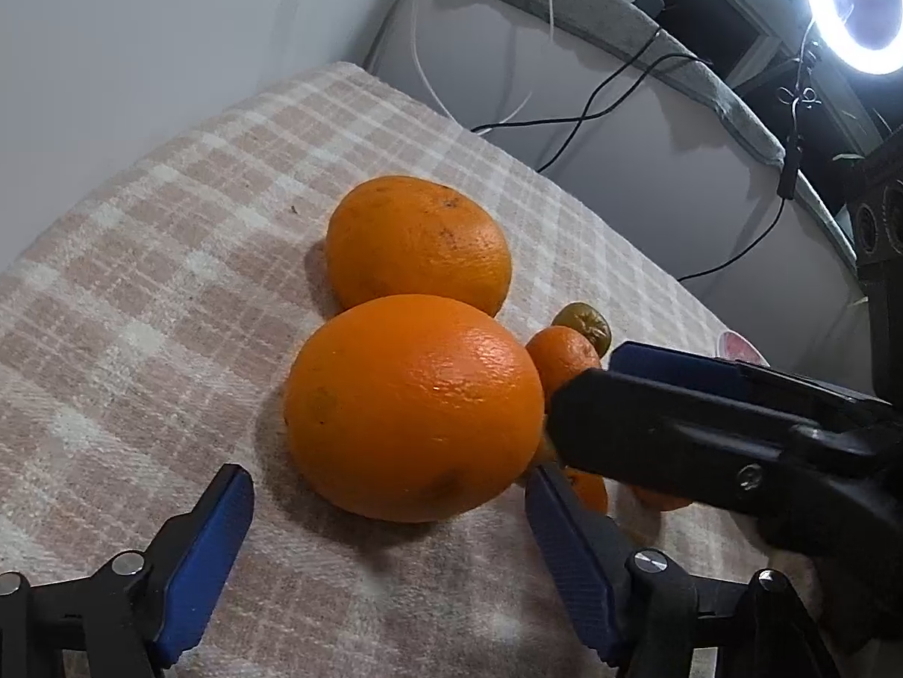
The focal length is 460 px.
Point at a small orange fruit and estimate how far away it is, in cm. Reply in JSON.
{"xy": [560, 353], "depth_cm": 18.4}
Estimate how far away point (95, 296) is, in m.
0.13
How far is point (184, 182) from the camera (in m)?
0.18
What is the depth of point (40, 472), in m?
0.10
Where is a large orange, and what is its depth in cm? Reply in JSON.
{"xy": [410, 396], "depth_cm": 10.2}
